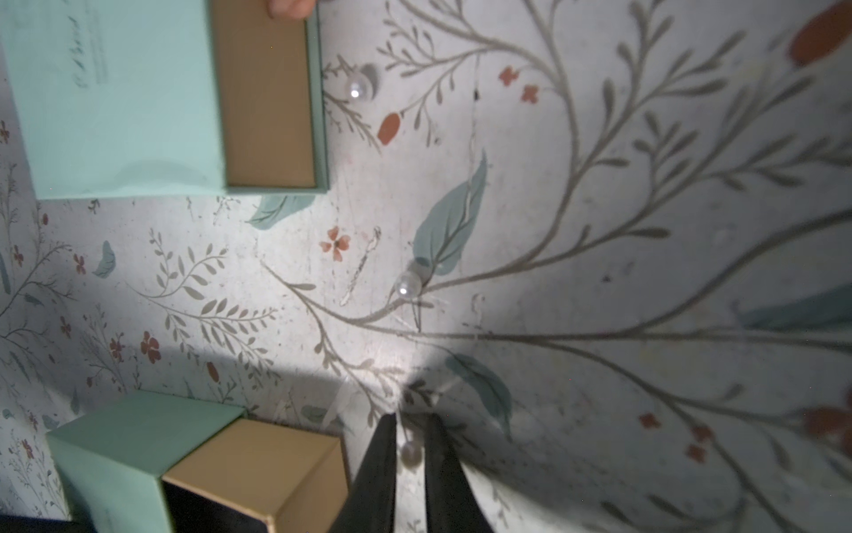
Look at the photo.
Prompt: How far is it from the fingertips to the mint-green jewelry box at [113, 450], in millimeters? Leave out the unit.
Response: 118

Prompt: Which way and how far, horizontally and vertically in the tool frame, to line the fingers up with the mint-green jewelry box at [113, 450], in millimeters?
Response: left by 115; down by 24

